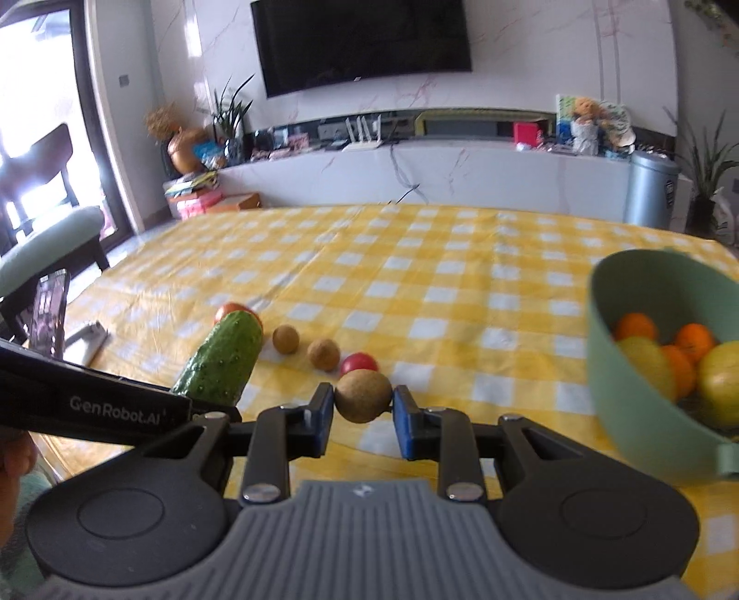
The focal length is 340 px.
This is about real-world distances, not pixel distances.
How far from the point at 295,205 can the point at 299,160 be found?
0.946 feet

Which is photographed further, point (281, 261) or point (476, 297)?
point (281, 261)

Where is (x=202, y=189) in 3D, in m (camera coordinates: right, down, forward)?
(-1.068, -0.802, 2.022)

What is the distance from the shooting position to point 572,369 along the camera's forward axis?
234 mm

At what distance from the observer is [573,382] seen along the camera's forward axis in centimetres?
22.3

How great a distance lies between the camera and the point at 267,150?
2.119 meters

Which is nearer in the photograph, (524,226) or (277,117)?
(524,226)

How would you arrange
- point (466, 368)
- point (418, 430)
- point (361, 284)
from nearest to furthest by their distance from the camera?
point (418, 430) < point (466, 368) < point (361, 284)

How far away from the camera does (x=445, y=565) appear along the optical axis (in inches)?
1.52

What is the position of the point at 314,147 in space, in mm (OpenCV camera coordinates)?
(-299, -973, 1901)

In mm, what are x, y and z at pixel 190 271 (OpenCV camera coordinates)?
(-267, -60, 483)

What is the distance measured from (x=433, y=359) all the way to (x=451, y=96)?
1792mm

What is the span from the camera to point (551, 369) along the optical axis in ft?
0.781

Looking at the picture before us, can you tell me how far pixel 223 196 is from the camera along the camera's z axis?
2.135 metres

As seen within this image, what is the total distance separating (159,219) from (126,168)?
0.547 m

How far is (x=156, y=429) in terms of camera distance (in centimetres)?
9.3

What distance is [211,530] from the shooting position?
4.5 cm

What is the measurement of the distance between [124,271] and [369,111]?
1.684 metres

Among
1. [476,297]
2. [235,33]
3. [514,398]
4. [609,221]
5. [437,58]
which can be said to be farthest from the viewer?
[235,33]

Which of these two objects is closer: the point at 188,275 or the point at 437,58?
the point at 188,275

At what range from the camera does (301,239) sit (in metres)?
0.510

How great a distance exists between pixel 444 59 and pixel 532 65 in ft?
1.536

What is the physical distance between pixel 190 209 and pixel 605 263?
94.79 inches
